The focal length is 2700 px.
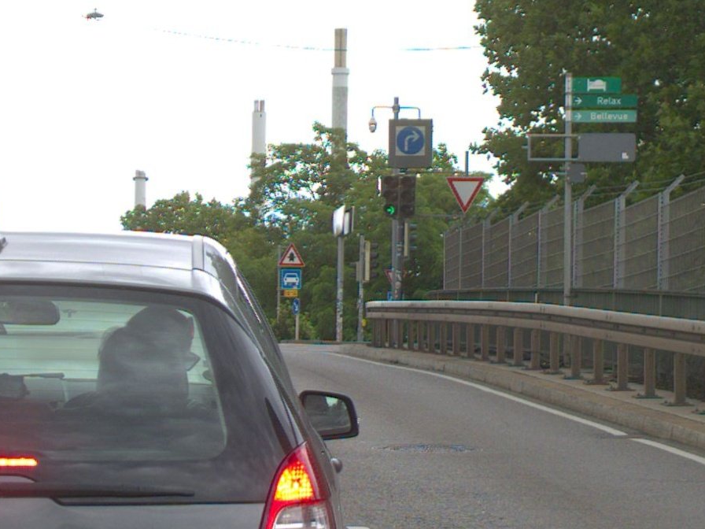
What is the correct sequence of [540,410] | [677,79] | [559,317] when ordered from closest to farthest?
[540,410] < [559,317] < [677,79]

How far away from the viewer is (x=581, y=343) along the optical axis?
3183 centimetres

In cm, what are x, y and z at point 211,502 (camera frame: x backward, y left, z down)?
(-575, 30, 51)

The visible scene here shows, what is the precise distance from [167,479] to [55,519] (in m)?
0.52

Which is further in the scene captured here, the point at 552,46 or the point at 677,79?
the point at 552,46

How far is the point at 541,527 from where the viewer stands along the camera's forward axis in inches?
600

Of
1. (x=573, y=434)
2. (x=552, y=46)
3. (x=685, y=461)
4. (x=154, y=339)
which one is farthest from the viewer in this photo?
(x=552, y=46)

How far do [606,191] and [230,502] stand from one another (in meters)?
34.7

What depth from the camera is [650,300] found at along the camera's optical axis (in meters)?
30.8

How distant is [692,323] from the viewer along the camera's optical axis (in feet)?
82.0

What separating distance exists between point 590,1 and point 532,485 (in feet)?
77.6

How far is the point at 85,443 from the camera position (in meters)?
5.96

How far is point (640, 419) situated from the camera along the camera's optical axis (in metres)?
24.7

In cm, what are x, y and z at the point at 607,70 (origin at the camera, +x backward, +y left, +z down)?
(-4089, -383, -289)

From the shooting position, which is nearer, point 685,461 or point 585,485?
point 585,485

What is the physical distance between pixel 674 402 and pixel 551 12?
18.9m

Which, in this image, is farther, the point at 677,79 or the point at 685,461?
the point at 677,79

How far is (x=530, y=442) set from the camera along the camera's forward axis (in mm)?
22149

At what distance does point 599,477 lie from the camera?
18.7 m

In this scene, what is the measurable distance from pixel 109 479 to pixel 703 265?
2355cm

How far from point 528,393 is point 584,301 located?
5396 mm

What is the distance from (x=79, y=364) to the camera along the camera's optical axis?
578 centimetres

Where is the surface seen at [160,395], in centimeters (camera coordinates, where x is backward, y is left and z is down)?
(-677, 48, 33)
